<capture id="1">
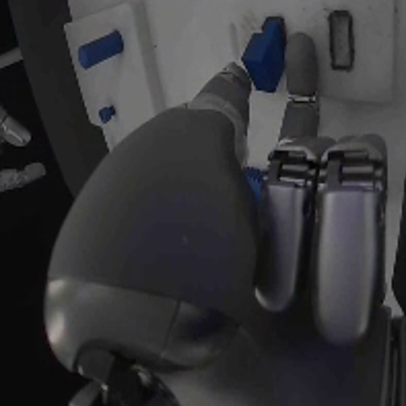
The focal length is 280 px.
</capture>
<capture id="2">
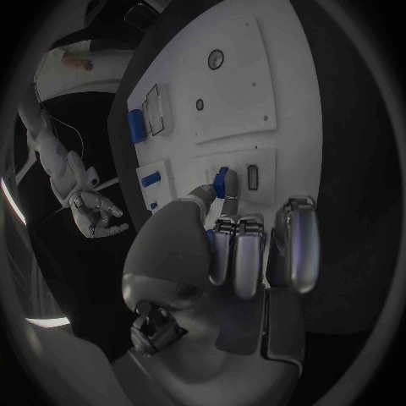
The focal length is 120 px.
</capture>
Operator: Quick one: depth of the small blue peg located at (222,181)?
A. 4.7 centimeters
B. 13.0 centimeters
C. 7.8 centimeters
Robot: B
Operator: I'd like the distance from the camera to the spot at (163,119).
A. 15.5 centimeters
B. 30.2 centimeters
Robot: A
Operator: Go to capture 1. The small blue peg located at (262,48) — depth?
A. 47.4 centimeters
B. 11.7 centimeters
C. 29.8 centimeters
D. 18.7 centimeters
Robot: B
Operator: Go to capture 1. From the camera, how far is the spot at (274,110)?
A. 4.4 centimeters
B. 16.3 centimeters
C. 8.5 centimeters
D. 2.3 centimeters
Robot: B
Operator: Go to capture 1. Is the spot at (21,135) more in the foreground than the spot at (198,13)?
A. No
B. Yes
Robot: A
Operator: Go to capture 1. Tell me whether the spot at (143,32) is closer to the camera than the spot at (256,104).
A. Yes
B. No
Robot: B
